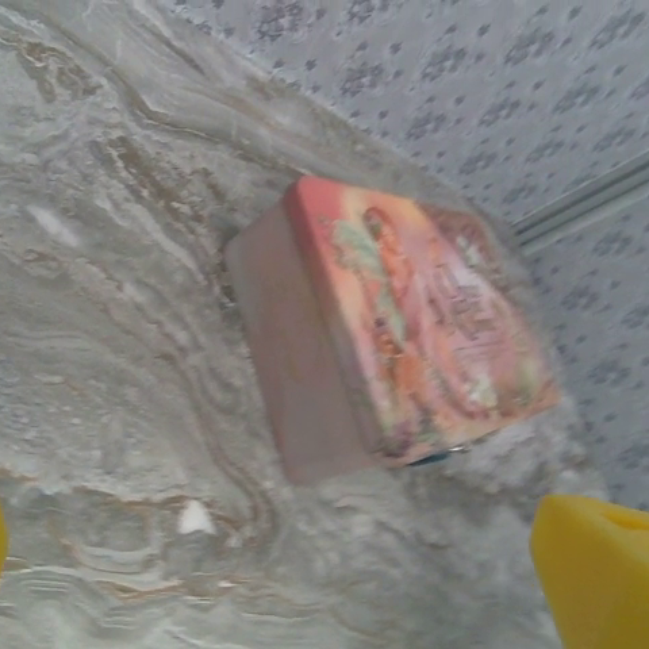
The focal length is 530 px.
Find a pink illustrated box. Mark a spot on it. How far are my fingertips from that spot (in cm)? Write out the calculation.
Where the fingertips would meet: pixel (266, 524), depth ≈ 9.3 cm
Pink illustrated box: pixel (415, 325), depth ≈ 33.7 cm
Forward = object depth − fingertip depth = 33.7 − 9.3 = 24.4 cm
Right of the fingertips ≈ 9.8 cm
Down from the fingertips ≈ -3.5 cm
Total distance = √(forward² + right² + down²) = √(24.4² + 9.8² + (-3.5)²) = 26.5 cm
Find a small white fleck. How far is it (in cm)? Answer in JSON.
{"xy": [195, 517], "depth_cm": 28.4}
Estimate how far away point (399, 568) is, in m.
0.365
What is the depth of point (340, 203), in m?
0.334
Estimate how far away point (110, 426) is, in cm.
27.3
